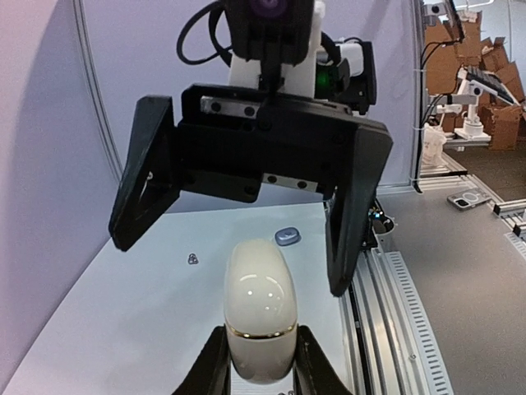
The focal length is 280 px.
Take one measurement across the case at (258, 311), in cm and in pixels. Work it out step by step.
True size ≈ 2.2 cm
Endpoints: (223, 311), (297, 311)
Apparent size = 297 - 223 = 74 px
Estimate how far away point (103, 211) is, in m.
0.852
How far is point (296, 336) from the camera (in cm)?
8.1
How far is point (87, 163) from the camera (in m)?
0.785
